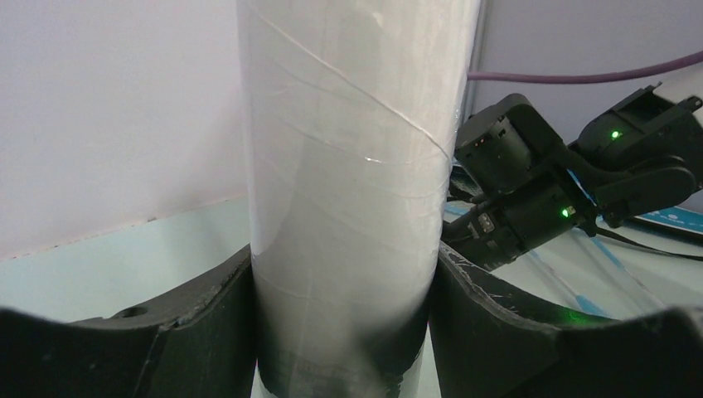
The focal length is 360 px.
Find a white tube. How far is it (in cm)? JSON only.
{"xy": [355, 62], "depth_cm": 7.3}
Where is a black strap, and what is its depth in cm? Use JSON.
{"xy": [631, 242], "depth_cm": 55.8}
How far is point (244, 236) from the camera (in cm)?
57.9
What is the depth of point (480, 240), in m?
0.300
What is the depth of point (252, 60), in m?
0.081
